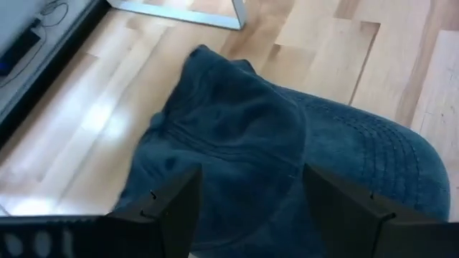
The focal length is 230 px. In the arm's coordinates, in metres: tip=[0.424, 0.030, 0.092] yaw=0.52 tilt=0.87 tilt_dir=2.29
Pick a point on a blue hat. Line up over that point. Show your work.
Blue hat: pixel (272, 158)
Spot straight below the gripper: (260, 186)
Gap right in the picture ~ 0.008 m
Gap up in the picture ~ 0.016 m
Picture right, in the arm's axes = (cos(yaw), sin(yaw)) = (cos(0.52), sin(0.52)) = (0.868, 0.497)
Picture up, in the arm's axes = (-sin(yaw), cos(yaw)) = (-0.497, 0.868)
Move = gap right * picture right + gap up * picture up = 0.008 * (0.868, 0.497) + 0.016 * (-0.497, 0.868) = (-0.001, 0.018) m
Target = tip + move = (0.424, 0.030) + (-0.001, 0.018) = (0.423, 0.048) m
Distance to move = sqrt((-0.001)**2 + 0.018**2) = 0.018 m
Already lined up (within 0.02 m)? 0.018 < 0.02, so yes
